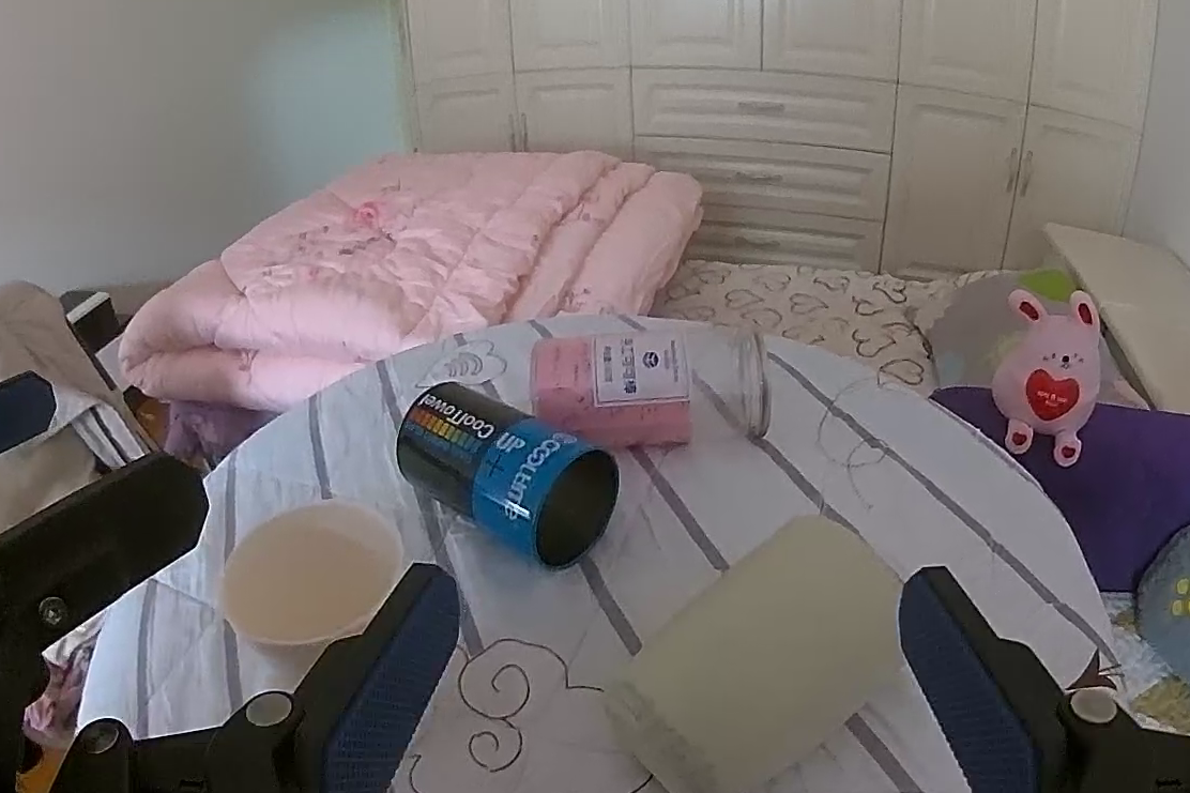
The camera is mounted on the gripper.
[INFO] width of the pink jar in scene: 64 millimeters
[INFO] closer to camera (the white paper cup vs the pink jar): the white paper cup
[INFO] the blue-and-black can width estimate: 58 millimeters
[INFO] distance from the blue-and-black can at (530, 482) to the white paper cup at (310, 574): 112 millimeters
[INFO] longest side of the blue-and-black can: 120 millimeters
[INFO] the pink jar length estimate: 129 millimeters
